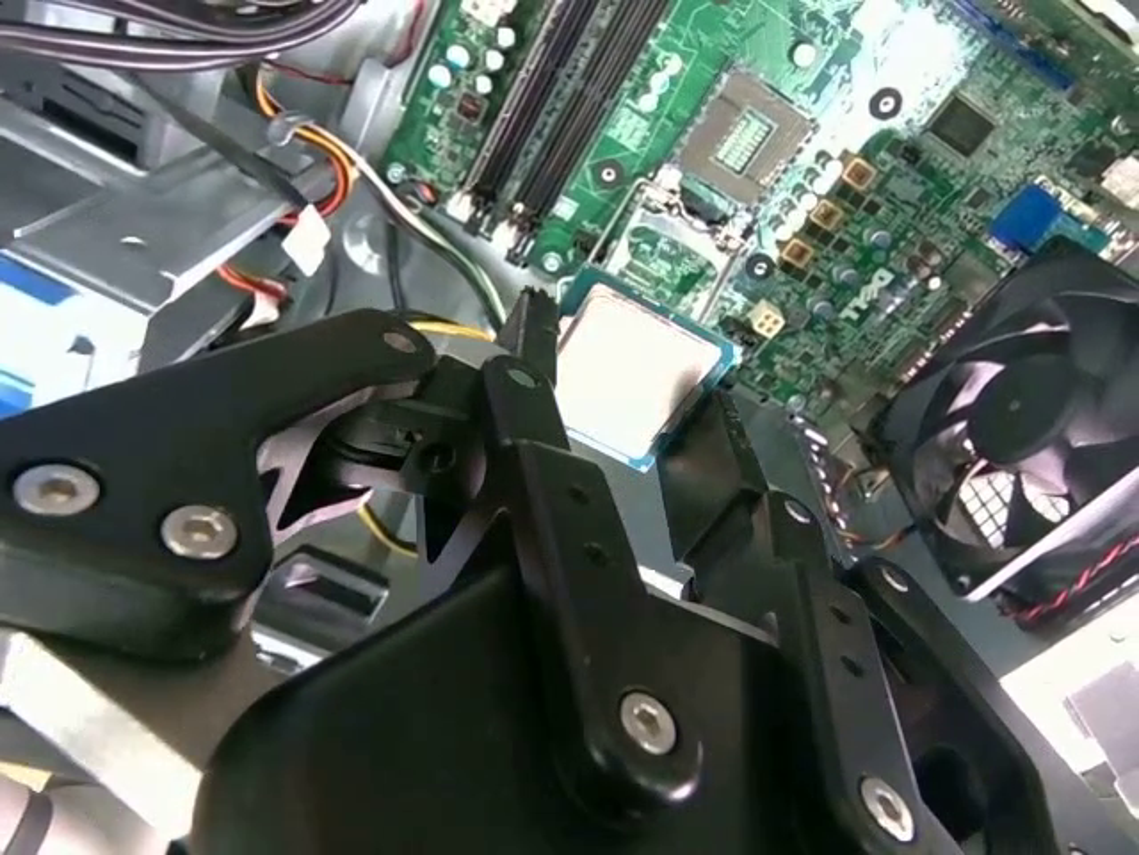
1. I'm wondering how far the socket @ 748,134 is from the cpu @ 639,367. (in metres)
roughly 0.163 m
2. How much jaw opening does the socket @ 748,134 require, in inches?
roughly 1.5 in
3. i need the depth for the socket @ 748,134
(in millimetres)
roughly 267 mm
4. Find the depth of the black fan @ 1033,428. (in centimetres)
roughly 20.9 cm
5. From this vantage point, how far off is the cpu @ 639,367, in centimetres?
roughly 14.8 cm
